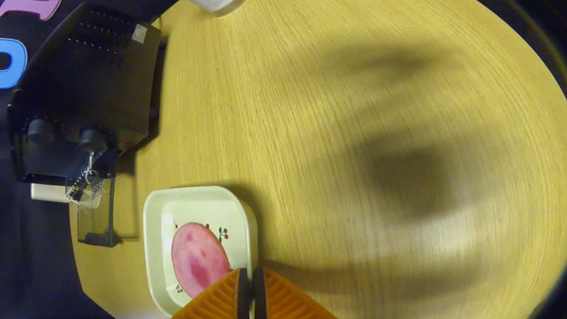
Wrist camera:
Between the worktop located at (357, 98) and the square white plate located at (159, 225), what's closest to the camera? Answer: The worktop, by the look of it.
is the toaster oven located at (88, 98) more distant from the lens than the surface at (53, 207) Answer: No
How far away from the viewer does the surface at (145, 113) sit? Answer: I'd say 0.238 meters.
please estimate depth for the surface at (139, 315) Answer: It's roughly 0.243 meters from the lens.
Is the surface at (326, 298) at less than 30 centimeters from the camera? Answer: Yes
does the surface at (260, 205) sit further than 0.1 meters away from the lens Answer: Yes
